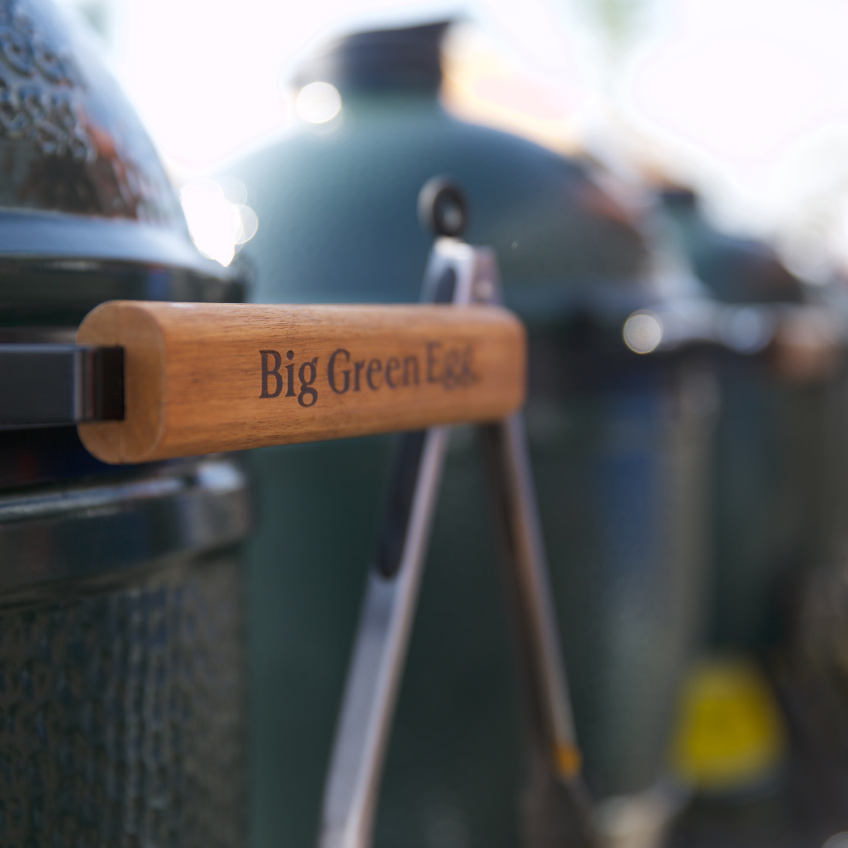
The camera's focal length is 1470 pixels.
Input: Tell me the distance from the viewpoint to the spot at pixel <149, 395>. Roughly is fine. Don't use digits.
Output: Five hundred twenty-two millimetres
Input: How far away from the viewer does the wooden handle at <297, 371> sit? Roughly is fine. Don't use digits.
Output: Five hundred fifty-six millimetres
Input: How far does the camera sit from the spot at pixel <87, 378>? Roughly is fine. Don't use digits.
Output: Five hundred twenty-two millimetres
